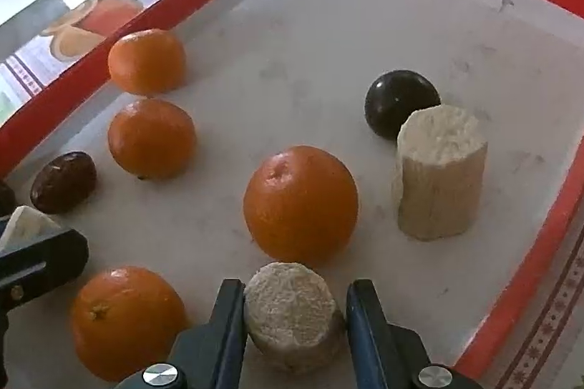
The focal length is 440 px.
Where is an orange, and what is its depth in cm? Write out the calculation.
Pixel: (300, 201)
Endpoints: (244, 195), (357, 214)
Size in the image = sqrt((357 - 244)**2 + (214 - 195)**2) = 115 px
Actual size ~ 3.4 cm
Distance = focal length * actual size / size in the image = 440 * 3.4 / 115 = 13.0 cm
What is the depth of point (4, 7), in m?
2.166
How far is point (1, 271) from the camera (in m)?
0.112
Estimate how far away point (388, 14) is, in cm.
21.2
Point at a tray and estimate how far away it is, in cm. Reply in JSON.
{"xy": [288, 30], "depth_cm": 21.5}
